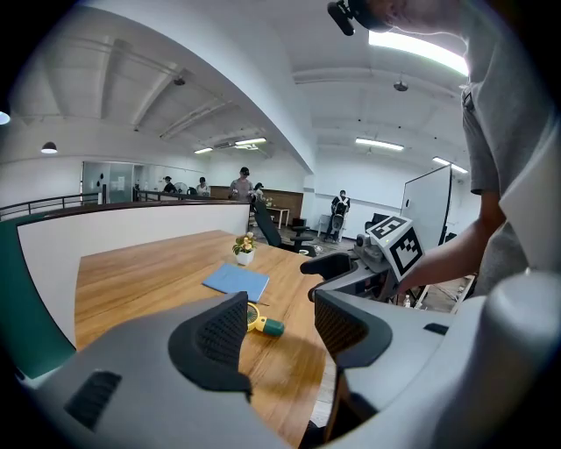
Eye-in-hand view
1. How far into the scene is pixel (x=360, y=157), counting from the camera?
~370.5 cm
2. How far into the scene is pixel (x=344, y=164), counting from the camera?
~394.3 cm
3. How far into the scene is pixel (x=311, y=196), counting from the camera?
~444.4 cm
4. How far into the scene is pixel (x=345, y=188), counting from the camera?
~403.1 cm
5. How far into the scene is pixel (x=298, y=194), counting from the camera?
~466.2 cm
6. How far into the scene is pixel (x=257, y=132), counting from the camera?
~390.1 cm
